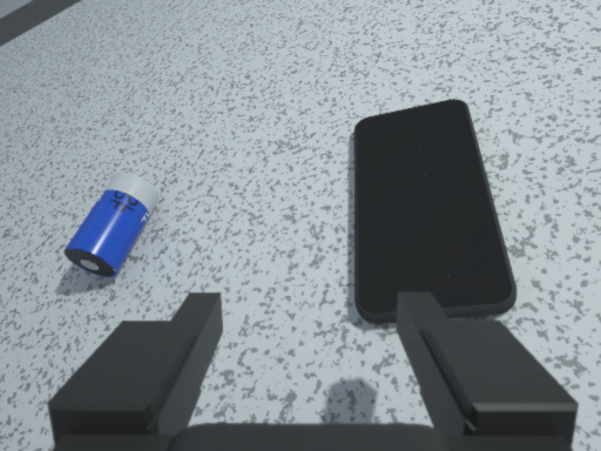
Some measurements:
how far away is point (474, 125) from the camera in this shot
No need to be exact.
The distance between the camera and point (474, 125) comes out to 26 centimetres.
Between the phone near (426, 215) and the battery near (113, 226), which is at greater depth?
Comparing the phone near (426, 215) with the battery near (113, 226), the object at greater depth is the battery.
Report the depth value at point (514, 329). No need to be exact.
The picture puts point (514, 329) at a depth of 18 centimetres.
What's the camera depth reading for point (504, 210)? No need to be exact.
The distance between the camera and point (504, 210) comes out to 22 centimetres.
